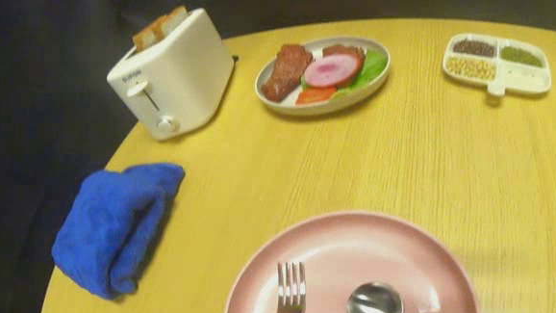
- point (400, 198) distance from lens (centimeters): 25.3
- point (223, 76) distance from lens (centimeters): 48.9
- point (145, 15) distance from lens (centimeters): 73.8
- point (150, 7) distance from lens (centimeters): 70.8
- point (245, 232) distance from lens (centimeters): 28.7
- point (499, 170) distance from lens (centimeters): 23.5
